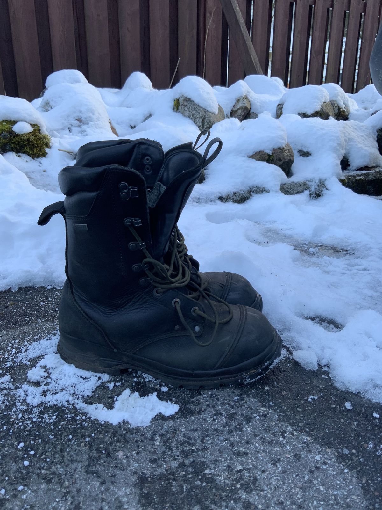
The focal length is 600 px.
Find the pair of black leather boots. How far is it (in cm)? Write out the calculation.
Pixel: (150, 273)
Edges: (85, 146), (209, 387)
Size in the image = sqrt((209 - 85)**2 + (387 - 146)**2) = 271 px
True size ~ 38.5 cm
Depth = focal length * true size / size in the image = 600 * 38.5 / 271 = 85.2 cm
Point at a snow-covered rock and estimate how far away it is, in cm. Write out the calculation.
Pixel: (306, 102)
Edges: (279, 102), (330, 102)
Size in the image = 330 - 279 = 51 px
True size ~ 19.6 cm
Depth = focal length * true size / size in the image = 600 * 19.6 / 51 = 230.6 cm
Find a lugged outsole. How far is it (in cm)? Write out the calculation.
Pixel: (176, 380)
Edges: (61, 357), (265, 373)
Size in the image = sqrt((265 - 61)**2 + (373 - 357)**2) = 205 px
True size ~ 29.3 cm
Depth = focal length * true size / size in the image = 600 * 29.3 / 205 = 85.8 cm
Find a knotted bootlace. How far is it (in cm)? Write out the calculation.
Pixel: (181, 280)
Edges: (131, 226), (217, 330)
Size in the image = sqrt((217 - 131)**2 + (330 - 226)**2) = 135 px
True size ~ 19.5 cm
Depth = focal length * true size / size in the image = 600 * 19.5 / 135 = 86.7 cm
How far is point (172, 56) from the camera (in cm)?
267.9
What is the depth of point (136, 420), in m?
0.81
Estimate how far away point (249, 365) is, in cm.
86.0
